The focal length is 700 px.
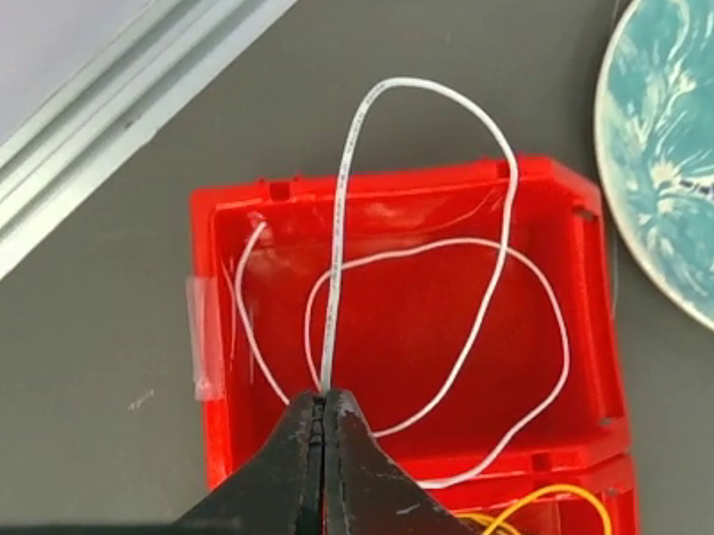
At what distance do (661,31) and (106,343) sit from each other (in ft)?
1.02

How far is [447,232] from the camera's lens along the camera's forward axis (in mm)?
337

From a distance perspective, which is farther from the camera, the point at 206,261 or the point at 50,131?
the point at 50,131

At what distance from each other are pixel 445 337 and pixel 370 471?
0.25 metres

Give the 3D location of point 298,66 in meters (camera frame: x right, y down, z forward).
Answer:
(-0.030, -0.102, 0.364)

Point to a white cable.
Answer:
(336,264)

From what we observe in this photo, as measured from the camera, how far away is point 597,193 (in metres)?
0.32

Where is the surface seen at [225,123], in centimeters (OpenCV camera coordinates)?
(-6.7, -7.2, 35.5)

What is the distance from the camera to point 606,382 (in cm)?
30.2

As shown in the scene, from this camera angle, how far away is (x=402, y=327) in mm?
341

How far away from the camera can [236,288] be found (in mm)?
309

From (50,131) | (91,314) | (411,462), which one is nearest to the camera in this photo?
(411,462)

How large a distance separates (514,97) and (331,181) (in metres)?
0.14

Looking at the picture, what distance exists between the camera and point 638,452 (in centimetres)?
34.1

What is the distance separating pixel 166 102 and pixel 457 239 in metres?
0.16

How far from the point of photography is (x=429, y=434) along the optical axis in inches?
13.11

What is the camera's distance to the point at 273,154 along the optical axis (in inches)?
13.94

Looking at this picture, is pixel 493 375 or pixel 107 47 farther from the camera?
pixel 107 47
